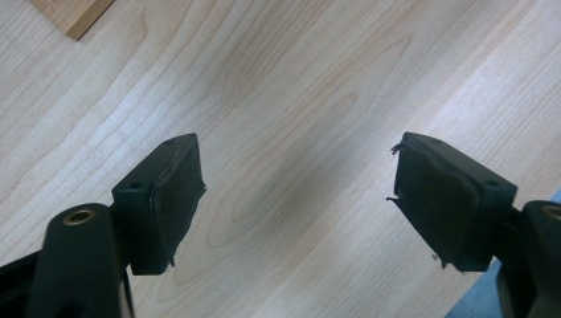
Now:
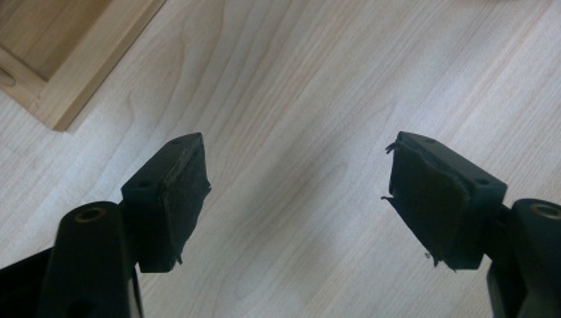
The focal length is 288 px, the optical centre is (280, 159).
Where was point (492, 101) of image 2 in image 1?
[517, 44]
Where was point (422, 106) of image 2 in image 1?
[441, 44]
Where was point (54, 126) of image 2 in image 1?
[67, 32]
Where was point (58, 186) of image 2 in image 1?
[67, 94]
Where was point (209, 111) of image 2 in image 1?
[222, 32]
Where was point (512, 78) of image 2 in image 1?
[542, 21]
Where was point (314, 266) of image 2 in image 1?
[314, 197]
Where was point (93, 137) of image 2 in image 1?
[105, 49]
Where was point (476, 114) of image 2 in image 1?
[498, 56]
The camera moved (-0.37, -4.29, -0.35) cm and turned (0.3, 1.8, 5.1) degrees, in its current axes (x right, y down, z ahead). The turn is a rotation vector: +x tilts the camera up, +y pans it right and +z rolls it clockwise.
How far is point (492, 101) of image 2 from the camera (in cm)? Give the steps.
Match in image 1: (517, 44)
Lens distortion: small
Without the rotation = (517, 44) rotated by (-0.3, -1.8, -5.1) degrees = (491, 29)
Parallax in y = 29 - 101 = -72 px
Pixels from centre = 29 - 159 = -130 px
Depth = (focal length * move down - pixels from centre * move ahead) / parallax = (288 * (-4.29) - (-130) * (-0.35)) / (-72) = (-1235.52 - 45.5) / (-72) = -1281.02 / (-72) = 17.8 cm
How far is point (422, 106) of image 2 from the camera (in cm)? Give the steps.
Match in image 1: (441, 44)
Lens distortion: small
Without the rotation = (441, 44) rotated by (-0.3, -1.8, -5.1) degrees = (418, 34)
Parallax in y = 34 - 106 = -72 px
Pixels from centre = 34 - 159 = -125 px
Depth = (focal length * move down - pixels from centre * move ahead) / parallax = (288 * (-4.29) - (-125) * (-0.35)) / (-72) = (-1235.52 - 43.75) / (-72) = -1279.27 / (-72) = 17.8 cm
